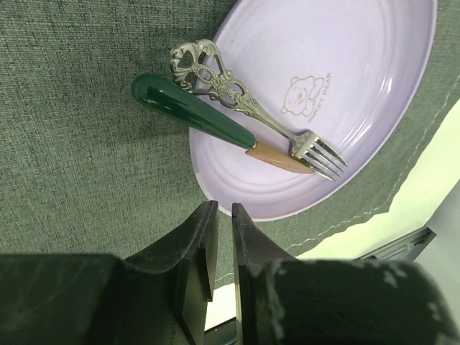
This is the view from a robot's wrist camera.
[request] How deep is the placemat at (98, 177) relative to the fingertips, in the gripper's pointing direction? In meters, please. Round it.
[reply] 0.02
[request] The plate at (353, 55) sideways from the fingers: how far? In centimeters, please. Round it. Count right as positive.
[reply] 9
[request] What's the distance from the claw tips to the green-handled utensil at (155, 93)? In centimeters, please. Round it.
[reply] 7
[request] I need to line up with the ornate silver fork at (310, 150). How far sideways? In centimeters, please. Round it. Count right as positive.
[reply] 7
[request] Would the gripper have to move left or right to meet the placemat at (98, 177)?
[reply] left
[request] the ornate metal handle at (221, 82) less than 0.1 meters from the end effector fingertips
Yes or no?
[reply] Yes.
